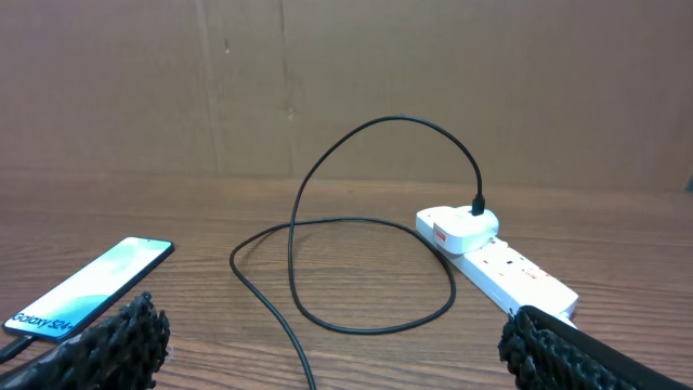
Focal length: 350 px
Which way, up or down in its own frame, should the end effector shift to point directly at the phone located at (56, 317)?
down

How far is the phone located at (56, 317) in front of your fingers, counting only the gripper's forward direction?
approx. 181 mm

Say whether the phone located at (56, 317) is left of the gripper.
yep

